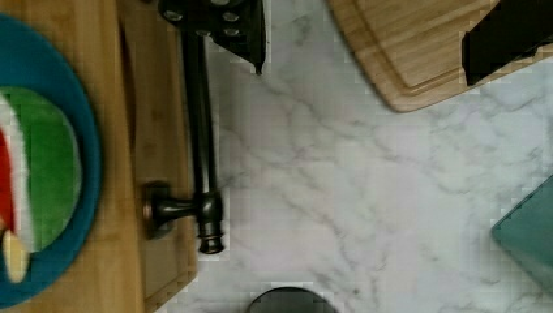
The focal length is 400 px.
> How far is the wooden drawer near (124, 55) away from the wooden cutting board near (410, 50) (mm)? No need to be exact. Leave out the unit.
269
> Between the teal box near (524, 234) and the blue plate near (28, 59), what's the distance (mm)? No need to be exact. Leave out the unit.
452
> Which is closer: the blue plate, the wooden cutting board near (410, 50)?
blue plate
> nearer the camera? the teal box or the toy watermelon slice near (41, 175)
toy watermelon slice
